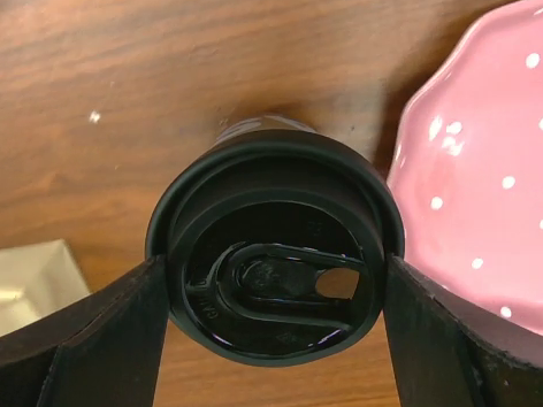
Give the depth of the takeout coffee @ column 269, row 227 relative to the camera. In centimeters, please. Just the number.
13.7
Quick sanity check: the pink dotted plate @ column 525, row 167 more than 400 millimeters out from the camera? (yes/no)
No.
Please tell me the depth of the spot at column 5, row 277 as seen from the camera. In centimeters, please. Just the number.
25.7
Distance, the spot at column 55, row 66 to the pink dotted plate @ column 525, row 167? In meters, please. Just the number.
0.251
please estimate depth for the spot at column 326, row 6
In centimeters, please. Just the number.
21.7
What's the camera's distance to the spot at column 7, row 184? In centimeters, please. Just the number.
26.2
